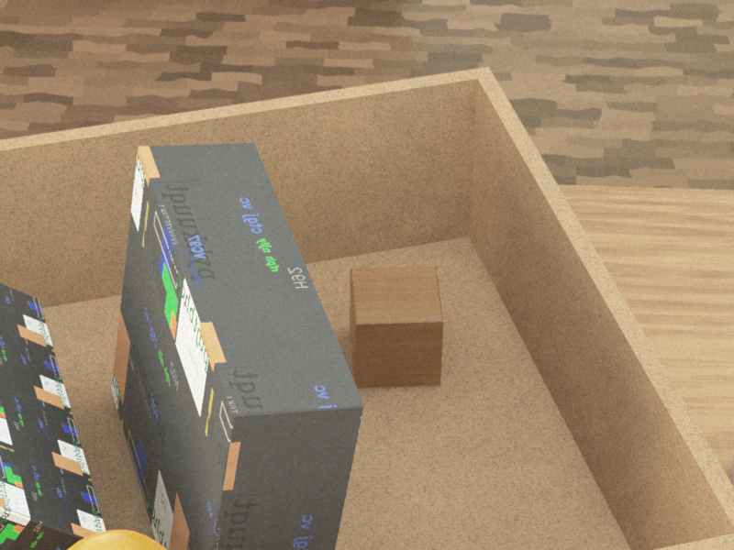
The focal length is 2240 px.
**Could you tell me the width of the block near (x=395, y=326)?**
5.2 cm

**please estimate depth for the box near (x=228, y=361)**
102.8 cm

